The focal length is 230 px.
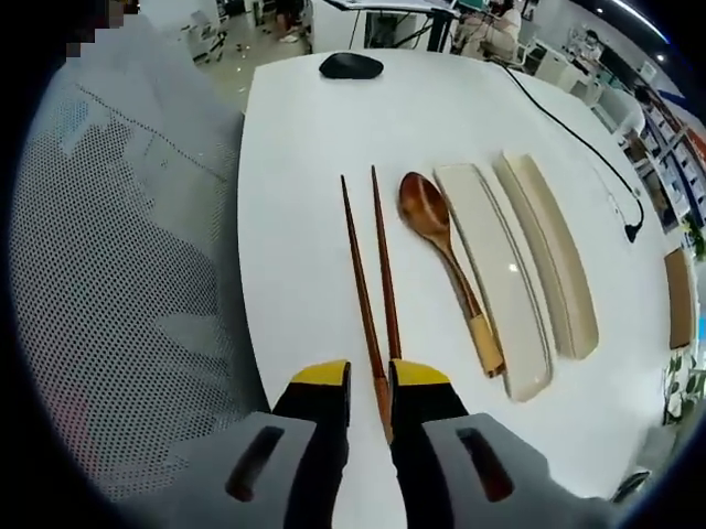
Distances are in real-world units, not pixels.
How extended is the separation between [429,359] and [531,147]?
0.34 meters

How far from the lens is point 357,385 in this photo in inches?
5.87

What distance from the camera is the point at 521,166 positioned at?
0.22 metres

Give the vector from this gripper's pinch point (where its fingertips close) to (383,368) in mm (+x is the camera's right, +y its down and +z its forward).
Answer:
(2, 24, 26)

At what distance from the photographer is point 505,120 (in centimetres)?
27.7

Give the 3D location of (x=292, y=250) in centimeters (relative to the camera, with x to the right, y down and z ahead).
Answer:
(-5.8, -0.6, 18.2)

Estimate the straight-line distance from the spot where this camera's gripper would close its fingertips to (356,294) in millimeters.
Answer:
56

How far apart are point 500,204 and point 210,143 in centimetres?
33.9

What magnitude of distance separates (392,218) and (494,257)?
0.10m

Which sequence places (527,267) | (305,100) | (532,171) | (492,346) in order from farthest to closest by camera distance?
(305,100)
(532,171)
(527,267)
(492,346)

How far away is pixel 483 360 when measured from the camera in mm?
153

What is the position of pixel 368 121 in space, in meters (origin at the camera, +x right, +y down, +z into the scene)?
(0.005, -0.161, 0.244)

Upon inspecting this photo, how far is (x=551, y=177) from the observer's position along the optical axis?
239mm

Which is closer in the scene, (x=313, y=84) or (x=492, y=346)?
(x=492, y=346)

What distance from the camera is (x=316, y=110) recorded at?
0.820 ft

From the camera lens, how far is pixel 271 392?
0.468ft

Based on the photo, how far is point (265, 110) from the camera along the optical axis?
0.25m

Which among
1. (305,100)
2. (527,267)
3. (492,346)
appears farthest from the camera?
(305,100)

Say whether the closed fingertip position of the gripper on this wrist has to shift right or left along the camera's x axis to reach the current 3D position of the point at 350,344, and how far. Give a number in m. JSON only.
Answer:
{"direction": "left", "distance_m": 0.022}

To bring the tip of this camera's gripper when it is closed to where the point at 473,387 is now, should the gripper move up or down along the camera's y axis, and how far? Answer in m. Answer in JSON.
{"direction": "down", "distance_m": 0.047}

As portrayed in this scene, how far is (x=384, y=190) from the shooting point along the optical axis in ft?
0.68

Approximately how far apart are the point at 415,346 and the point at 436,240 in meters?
0.09

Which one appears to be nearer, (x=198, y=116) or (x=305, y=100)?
(x=198, y=116)

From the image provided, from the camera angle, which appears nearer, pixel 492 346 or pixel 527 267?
pixel 492 346

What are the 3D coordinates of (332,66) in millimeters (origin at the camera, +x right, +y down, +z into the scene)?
(-50, -297, 270)

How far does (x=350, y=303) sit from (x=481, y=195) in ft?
0.55

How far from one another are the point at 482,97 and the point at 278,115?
336 millimetres
